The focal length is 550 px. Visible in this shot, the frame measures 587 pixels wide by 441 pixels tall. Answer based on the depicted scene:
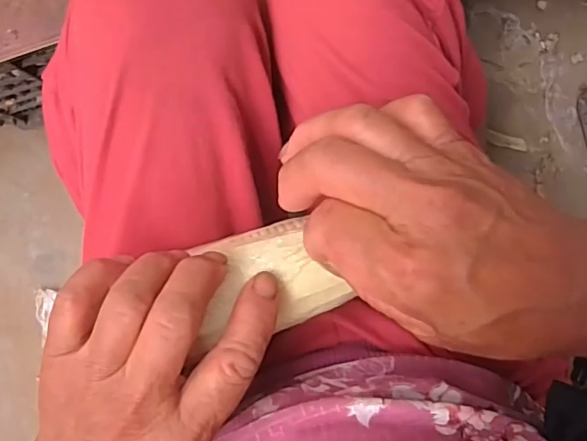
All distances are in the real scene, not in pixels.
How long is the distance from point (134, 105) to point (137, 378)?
0.390ft

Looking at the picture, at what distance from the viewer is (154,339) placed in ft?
0.64

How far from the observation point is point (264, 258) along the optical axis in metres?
0.24

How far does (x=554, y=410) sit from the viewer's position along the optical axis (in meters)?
0.23

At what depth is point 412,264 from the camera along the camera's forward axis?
173 millimetres

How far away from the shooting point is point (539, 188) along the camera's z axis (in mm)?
664

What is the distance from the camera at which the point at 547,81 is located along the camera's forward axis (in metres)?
0.67

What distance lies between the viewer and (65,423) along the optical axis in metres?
0.21

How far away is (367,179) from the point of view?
0.19 meters

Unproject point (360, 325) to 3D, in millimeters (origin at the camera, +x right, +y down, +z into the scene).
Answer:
(37, 58, 299)

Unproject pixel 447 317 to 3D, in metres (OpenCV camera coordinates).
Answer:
(0.052, 0.032, 0.177)

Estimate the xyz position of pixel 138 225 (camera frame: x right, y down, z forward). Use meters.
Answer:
(-0.074, 0.002, 0.256)

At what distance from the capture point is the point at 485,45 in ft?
2.17
